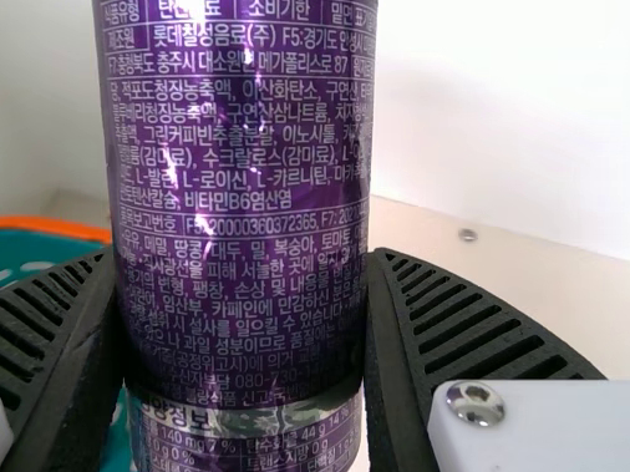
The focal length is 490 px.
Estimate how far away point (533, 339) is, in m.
0.085
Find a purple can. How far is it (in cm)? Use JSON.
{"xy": [235, 33], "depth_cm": 8.0}
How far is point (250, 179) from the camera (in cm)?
8.5
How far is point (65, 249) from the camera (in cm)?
39.3
